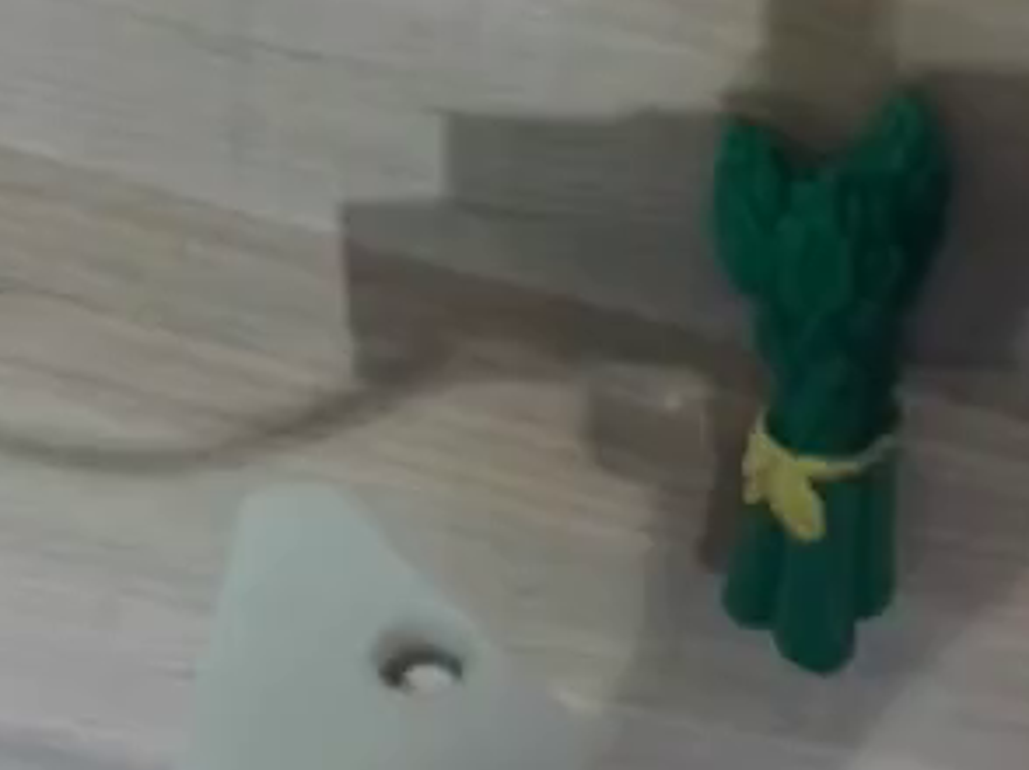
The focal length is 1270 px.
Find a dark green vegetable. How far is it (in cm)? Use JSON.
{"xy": [824, 383], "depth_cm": 18.8}
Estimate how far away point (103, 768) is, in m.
0.255
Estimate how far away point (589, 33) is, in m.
0.182
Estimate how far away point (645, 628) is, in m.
0.236
